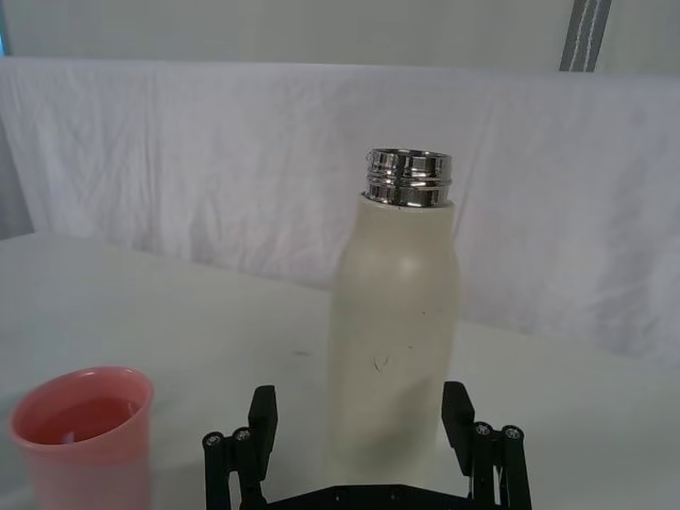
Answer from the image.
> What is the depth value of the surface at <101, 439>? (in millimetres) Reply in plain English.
Its depth is about 206 mm.
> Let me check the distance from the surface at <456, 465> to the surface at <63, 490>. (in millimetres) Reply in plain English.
Roughly 256 mm.
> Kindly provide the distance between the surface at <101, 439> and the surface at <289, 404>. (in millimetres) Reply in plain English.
That's roughly 192 mm.
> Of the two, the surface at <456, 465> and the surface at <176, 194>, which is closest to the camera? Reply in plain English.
The surface at <456, 465> is the nearer one.
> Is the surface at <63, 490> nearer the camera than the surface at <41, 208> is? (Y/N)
Y
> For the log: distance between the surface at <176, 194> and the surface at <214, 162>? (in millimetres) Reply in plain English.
Roughly 100 mm in a straight line.
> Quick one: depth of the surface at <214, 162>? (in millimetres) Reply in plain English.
Estimated at 670 mm.
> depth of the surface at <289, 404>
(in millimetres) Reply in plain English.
About 379 mm from the camera.
